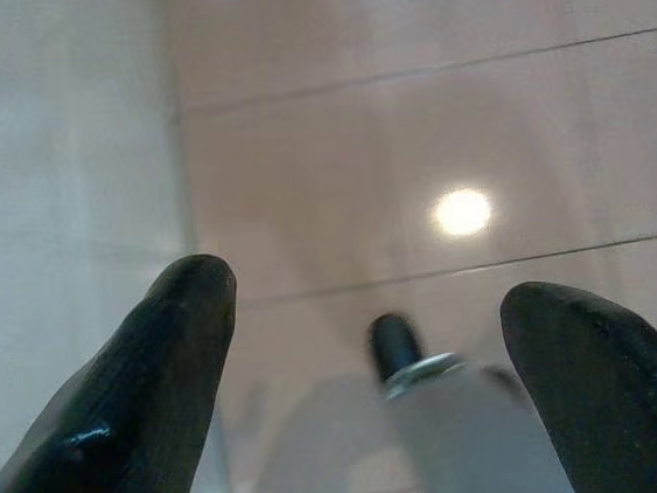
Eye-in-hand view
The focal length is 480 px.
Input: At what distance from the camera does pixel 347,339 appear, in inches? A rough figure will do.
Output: Looks like 27 in.
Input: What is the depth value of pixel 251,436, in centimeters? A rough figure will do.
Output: About 70 cm from the camera.
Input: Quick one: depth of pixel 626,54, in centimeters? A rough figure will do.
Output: The depth is 67 cm.
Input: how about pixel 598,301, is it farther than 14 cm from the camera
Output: no
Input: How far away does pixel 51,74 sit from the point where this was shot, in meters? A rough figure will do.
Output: That's 0.46 m.
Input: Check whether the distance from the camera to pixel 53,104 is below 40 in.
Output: yes
